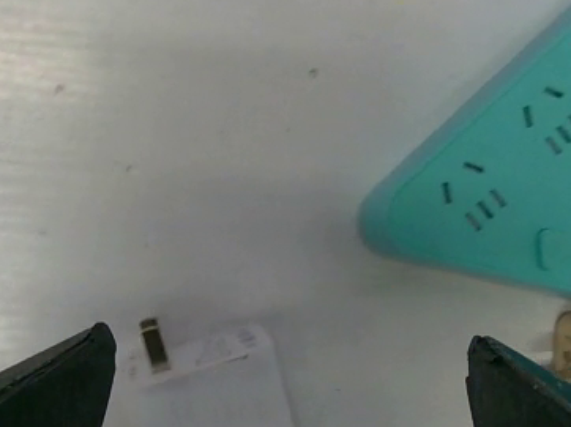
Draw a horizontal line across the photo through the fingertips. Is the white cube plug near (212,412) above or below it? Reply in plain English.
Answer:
The white cube plug near (212,412) appears below the fingertips in the photo.
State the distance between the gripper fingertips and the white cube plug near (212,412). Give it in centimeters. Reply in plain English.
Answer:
Estimated at 7.2cm.
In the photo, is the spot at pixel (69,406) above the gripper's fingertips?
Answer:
No.
